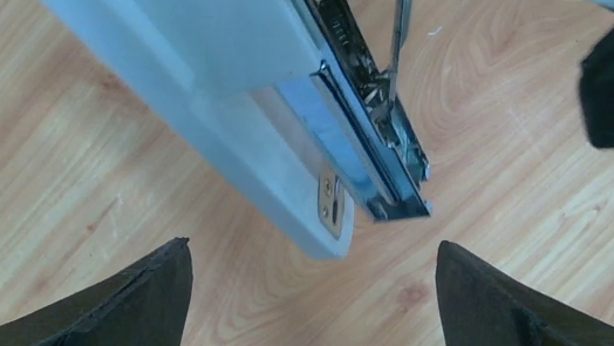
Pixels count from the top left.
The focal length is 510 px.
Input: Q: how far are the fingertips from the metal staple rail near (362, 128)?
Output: 6.7 cm.
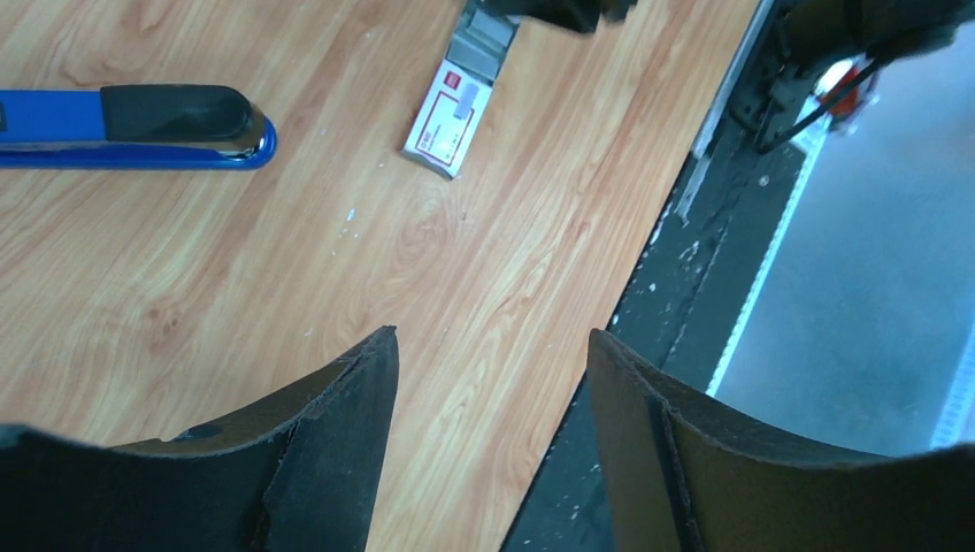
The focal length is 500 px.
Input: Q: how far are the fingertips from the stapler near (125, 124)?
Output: 20.9 cm.
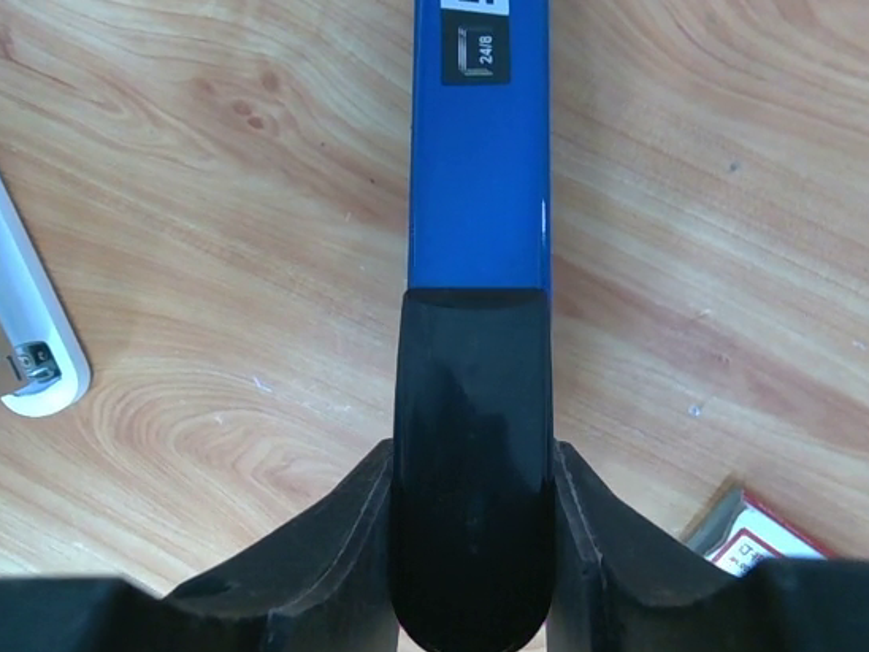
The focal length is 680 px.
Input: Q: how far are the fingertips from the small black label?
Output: 8.3 cm.
